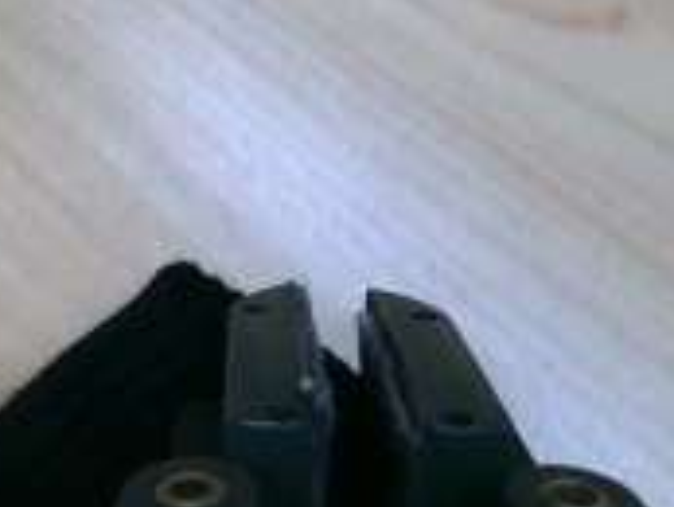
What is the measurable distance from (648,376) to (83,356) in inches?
3.04

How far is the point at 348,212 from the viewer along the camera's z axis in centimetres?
12.6

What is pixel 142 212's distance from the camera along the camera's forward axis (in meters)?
0.122

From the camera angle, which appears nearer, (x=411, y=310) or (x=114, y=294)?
(x=411, y=310)

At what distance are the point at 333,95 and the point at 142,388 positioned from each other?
59 millimetres

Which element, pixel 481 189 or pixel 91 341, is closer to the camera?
pixel 91 341

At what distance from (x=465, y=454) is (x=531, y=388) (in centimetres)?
4.6

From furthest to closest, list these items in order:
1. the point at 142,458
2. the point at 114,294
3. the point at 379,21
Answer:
the point at 379,21, the point at 114,294, the point at 142,458

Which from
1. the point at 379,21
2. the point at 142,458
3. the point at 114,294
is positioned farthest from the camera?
the point at 379,21

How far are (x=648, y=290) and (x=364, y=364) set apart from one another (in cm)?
5.3

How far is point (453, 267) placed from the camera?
0.408 feet

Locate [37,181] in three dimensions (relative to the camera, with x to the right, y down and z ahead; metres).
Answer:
(-0.044, -0.011, 0.122)

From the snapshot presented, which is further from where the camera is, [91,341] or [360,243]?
[360,243]

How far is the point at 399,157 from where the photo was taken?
0.130m

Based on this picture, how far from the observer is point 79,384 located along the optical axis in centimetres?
9.3

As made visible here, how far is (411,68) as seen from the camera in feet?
0.446

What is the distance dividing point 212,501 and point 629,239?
0.276 ft

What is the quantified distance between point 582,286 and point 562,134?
2.5cm

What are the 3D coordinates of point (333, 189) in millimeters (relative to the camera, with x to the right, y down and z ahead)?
(-1, -9, 127)

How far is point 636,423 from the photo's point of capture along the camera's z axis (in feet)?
0.388

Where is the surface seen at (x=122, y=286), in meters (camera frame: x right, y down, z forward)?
(-0.030, 0.005, 0.116)

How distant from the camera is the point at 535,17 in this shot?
0.142 m

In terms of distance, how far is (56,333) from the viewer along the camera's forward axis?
11.2 centimetres
